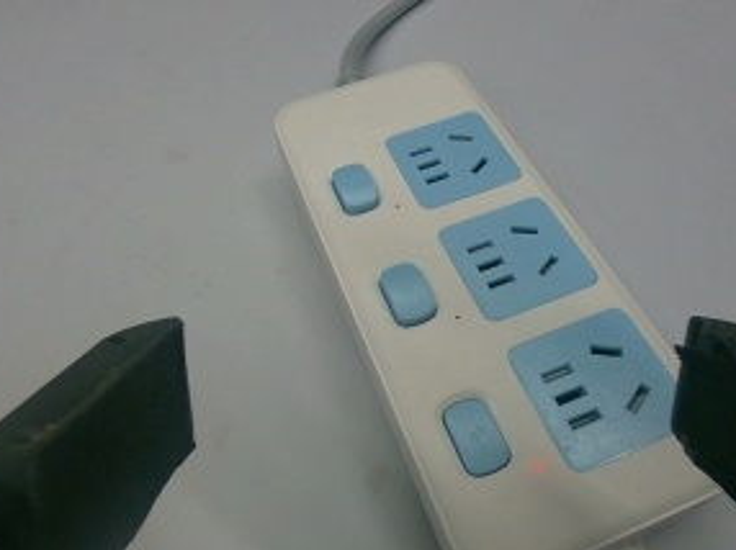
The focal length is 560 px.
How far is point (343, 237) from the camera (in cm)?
16.4
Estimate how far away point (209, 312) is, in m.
0.188
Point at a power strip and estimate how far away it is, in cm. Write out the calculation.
Pixel: (482, 319)
Edges: (377, 378), (619, 281)
Size in the image = sqrt((619 - 377)**2 + (378 - 281)**2) = 261 px
Real size ~ 7.0 cm
Distance from the camera = focal length * real size / size in the image = 560 * 7.0 / 261 = 15.0 cm
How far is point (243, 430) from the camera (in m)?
0.165
